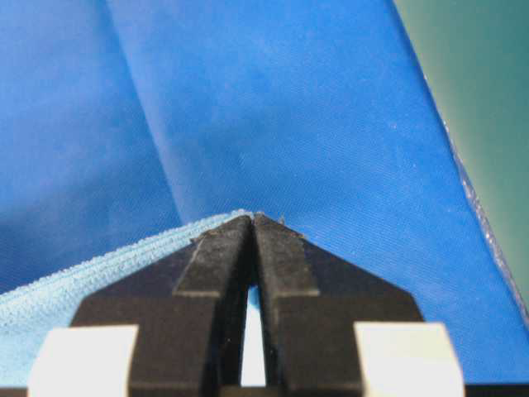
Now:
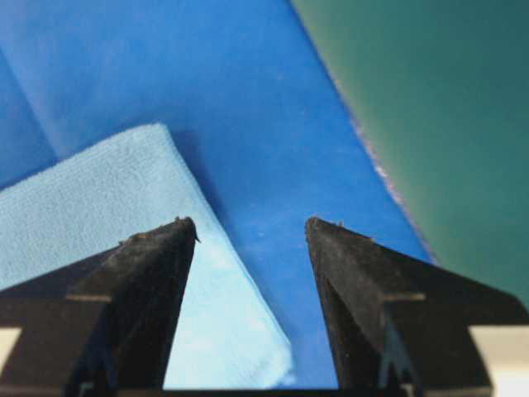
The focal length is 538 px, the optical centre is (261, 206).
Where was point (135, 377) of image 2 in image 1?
on the gripper
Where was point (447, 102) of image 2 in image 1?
out of view
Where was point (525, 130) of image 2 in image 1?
out of view
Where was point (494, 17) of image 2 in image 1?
out of view
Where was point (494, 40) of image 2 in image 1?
out of view
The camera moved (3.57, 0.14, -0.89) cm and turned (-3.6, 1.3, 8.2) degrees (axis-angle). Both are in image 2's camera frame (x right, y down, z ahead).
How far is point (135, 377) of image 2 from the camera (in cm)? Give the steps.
Same point in image 1: it moves with the camera, so can't triangulate
Depth by eye ≈ 11.8 cm
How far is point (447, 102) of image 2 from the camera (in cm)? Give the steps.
Same point in image 1: out of view, so can't triangulate
Depth by eye ≈ 24.7 cm
